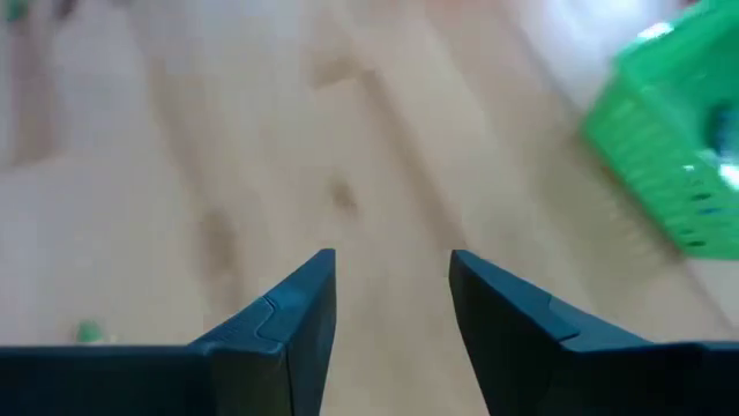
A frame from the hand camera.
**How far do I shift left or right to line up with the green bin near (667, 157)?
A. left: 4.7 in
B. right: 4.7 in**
B

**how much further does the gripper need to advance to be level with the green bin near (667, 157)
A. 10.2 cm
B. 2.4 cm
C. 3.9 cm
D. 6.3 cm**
D

